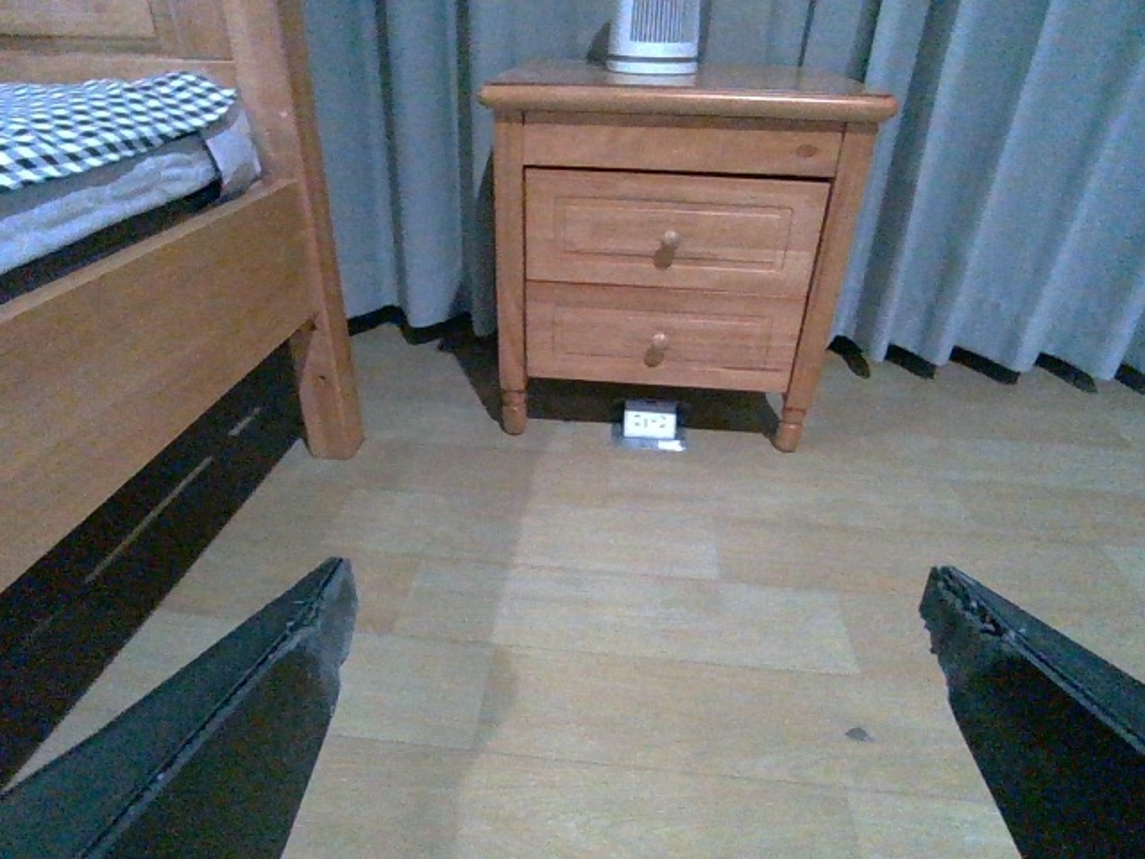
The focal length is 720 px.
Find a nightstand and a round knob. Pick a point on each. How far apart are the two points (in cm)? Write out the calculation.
Nightstand: pixel (677, 213), depth ≈ 88.8 cm
Round knob: pixel (657, 348), depth ≈ 97.2 cm
Offset in the image plane ≈ 15.7 cm
Depth offset = 97.2 - 88.8 = 8.4 cm
Distance = √(offset in the image plane² + depth offset²) = √(15.7² + 8.4²) = 17.8 cm
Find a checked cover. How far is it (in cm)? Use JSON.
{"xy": [61, 129], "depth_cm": 56.2}
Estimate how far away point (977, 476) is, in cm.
103.6
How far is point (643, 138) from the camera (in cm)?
84.4
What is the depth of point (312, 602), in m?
0.087
